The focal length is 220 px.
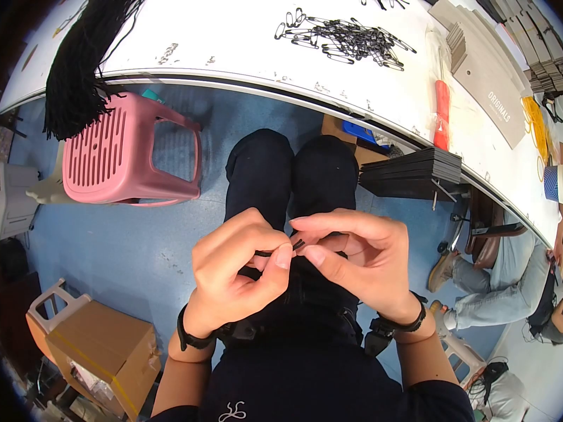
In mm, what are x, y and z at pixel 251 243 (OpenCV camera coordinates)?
(-18, 19, 130)

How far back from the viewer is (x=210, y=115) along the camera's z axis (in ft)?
2.673

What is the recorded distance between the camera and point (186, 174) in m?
0.815

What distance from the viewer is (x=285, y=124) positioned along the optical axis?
84.8 cm

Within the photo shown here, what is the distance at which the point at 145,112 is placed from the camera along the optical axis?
0.411 m

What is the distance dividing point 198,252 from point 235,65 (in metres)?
0.125

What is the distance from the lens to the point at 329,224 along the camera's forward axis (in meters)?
0.145

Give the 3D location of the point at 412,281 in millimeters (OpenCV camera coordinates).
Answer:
(715, 382, 987)

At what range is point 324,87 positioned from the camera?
0.387ft

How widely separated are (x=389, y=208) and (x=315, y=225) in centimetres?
89.5

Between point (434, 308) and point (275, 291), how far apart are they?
99.3 centimetres

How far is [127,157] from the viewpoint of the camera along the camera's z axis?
14.85 inches

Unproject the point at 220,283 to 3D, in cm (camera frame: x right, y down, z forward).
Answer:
(-4.0, 4.6, 13.0)

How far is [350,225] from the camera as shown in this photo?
0.477 ft

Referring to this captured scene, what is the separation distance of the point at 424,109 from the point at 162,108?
622 millimetres

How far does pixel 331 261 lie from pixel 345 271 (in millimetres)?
13

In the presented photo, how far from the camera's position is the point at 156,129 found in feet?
2.556
